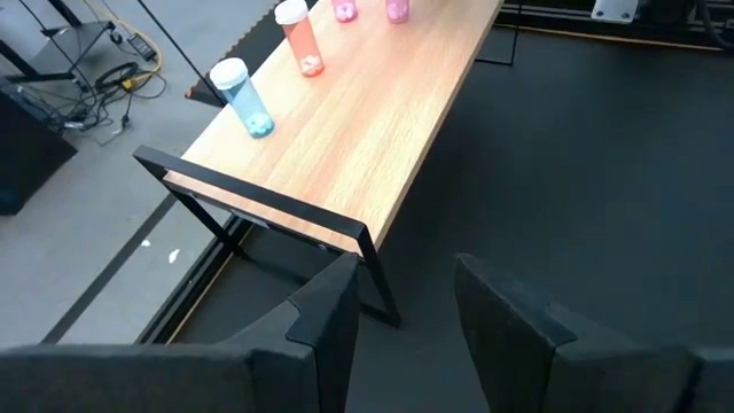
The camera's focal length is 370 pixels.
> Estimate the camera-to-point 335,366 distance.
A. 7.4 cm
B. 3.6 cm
A
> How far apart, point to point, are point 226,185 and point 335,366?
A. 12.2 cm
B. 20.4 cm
B
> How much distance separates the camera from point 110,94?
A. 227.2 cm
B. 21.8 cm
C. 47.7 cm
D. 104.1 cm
A
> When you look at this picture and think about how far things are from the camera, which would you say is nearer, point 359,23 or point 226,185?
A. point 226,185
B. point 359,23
A
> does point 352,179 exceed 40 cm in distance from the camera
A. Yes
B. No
B
